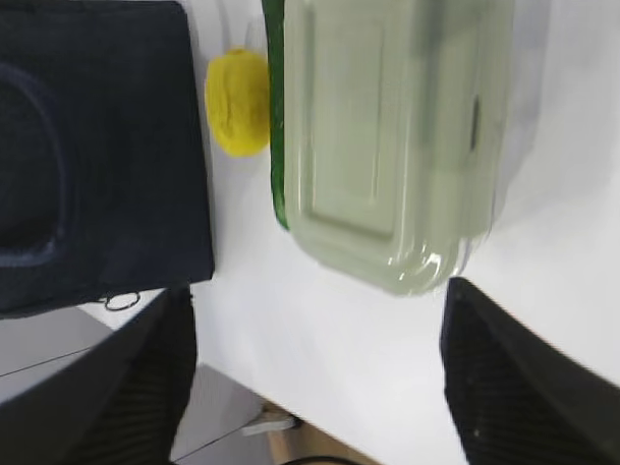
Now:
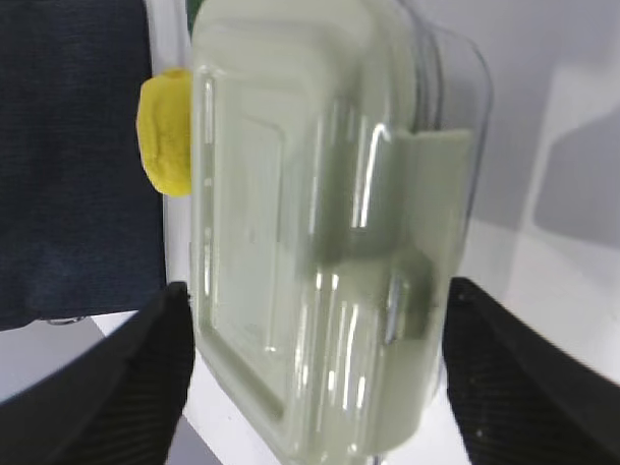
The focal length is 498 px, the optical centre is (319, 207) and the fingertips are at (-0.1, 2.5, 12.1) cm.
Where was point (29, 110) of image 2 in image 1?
[102, 103]
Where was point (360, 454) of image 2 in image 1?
[456, 237]
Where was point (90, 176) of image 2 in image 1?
[152, 159]
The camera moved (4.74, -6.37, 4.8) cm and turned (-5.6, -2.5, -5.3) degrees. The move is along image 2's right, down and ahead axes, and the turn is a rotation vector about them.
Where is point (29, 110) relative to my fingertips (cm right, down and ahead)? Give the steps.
Same point in image 1: (102, 103)
Lens distortion: small
Without the rotation = (102, 103) rotated by (5.6, 2.5, 5.3) degrees = (135, 34)
Parallax in x = 135 - 29 = 106 px
Pixels from centre = 135 - 319 = -184 px
Depth = (focal length × move right - pixels from centre × move ahead) / parallax = (498 × 4.74 - (-184) × 4.8) / 106 = (2360.52 - (-883.2)) / 106 = 3243.72 / 106 = 30.6 cm
Right of the camera = (x - centre x) × depth / focal length = (29 - 319) × 30.6 / 498 = -17.8 cm
Down from the camera = (y - centre y) × depth / focal length = (110 - 207) × 30.6 / 498 = -6.0 cm
From the fingertips = (right, down, depth) - fingertips = (-17.8, -6.0, 30.6) - (-0.1, 2.5, 12.1) = (-17.7, -8.5, 18.5) cm
Between the fingers? no
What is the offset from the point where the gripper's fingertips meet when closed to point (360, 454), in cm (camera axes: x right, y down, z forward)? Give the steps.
Same point in image 1: (456, 237)
Lens distortion: small
Without the rotation = (456, 237) rotated by (5.6, 2.5, 5.3) degrees = (478, 202)
Parallax in y = 202 - 454 = -252 px
Pixels from centre = 202 - 207 = -5 px
Depth = (focal length × move down - pixels from centre × move ahead) / parallax = (498 × (-6.37) - (-5) × 4.8) / (-252) = (-3172.26 - (-24)) / (-252) = -3148.26 / (-252) = 12.5 cm
Right of the camera = (x - centre x) × depth / focal length = (360 - 319) × 12.5 / 498 = 1.0 cm
Down from the camera = (y - centre y) × depth / focal length = (454 - 207) × 12.5 / 498 = 6.2 cm
From the fingertips = (right, down, depth) - fingertips = (1.0, 6.2, 12.5) - (-0.1, 2.5, 12.1) = (1.1, 3.7, 0.4) cm
Between the fingers? no
